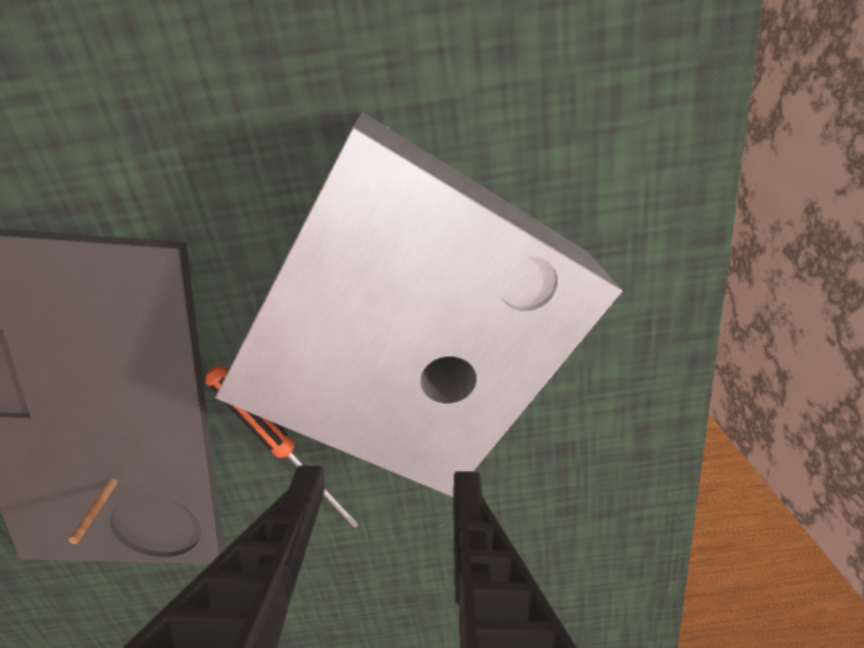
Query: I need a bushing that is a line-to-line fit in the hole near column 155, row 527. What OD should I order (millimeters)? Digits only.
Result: 53
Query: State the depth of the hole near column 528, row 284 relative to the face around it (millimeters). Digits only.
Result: 4
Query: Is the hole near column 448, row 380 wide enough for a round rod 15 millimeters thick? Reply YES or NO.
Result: YES
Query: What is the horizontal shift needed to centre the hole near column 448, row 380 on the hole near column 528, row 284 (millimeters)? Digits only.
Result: 56
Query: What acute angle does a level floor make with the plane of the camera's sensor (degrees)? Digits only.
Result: 28
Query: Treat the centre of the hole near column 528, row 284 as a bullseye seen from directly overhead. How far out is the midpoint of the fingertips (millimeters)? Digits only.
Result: 54
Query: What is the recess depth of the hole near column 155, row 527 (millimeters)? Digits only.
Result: 4
